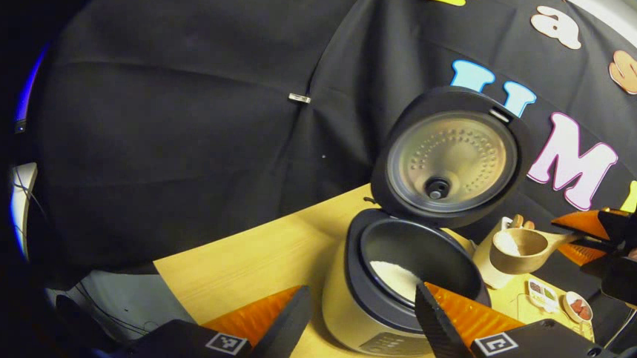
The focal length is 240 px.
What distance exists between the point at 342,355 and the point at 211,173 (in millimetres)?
739

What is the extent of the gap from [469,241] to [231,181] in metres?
0.921

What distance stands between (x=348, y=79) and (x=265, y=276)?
883 mm

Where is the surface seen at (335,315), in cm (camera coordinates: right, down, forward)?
(1.3, 19.7, 25.6)

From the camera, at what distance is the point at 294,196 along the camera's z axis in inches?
42.58

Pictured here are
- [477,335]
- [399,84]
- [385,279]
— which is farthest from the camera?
[399,84]

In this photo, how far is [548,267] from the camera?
0.542 meters

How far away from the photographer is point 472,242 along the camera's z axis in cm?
67.4

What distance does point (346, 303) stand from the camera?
0.769 ft

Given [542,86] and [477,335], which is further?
[542,86]

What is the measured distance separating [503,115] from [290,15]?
0.798 m

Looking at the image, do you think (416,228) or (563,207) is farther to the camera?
(563,207)

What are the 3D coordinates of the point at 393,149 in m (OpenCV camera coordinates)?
(0.108, -0.050, 0.329)

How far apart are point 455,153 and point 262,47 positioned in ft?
2.343

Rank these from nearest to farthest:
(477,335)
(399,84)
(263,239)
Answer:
(477,335)
(263,239)
(399,84)

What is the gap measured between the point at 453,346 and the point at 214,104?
2.618ft

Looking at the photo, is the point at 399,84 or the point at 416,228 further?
the point at 399,84

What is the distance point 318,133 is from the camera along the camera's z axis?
3.297ft

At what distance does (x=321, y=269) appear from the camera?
1.423ft

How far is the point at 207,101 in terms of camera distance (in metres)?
0.638

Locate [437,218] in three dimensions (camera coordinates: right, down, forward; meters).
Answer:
(0.206, 0.080, 0.373)

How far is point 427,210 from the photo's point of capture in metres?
0.378

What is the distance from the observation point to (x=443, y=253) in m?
0.356
